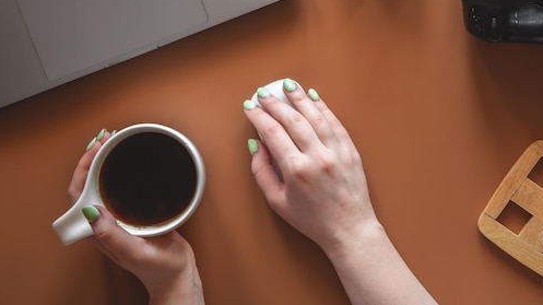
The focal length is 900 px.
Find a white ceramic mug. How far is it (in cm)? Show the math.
Pixel: (140, 183)
Edge pixels: (54, 229), (199, 152)
Size in the image = sqrt((199 - 54)^2 + (229 - 152)^2) = 164 px
Real size ≈ 13.7 cm
Distance from the camera = focal length * real size / size in the image = 900 * 13.7 / 164 = 75.2 cm
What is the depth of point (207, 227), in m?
0.79
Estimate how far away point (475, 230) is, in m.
0.80
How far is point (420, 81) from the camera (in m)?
0.79
